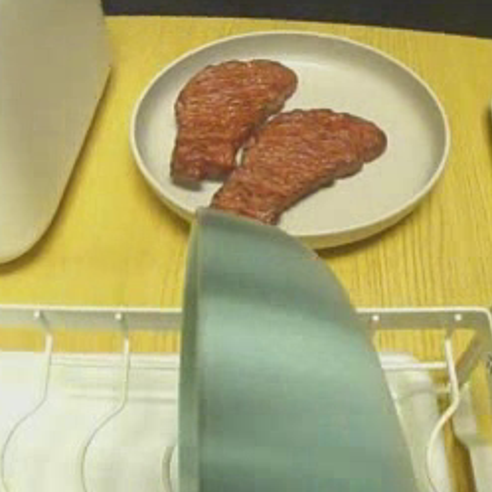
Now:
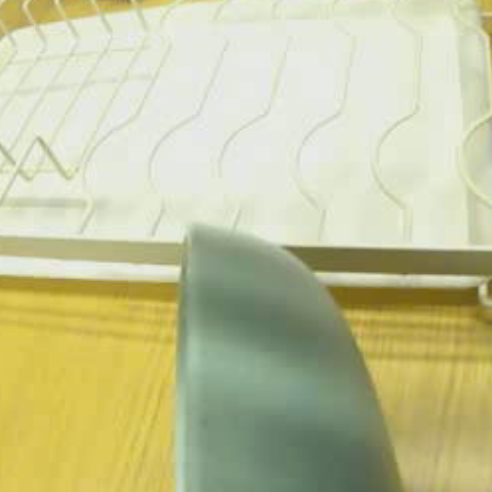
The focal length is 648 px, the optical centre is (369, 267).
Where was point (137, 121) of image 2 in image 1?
out of view
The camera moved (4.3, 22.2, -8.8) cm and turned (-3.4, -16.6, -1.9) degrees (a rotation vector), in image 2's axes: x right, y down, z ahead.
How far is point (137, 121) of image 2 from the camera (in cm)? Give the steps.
In image 1: out of view, so can't triangulate
Depth by eye ≈ 34.7 cm
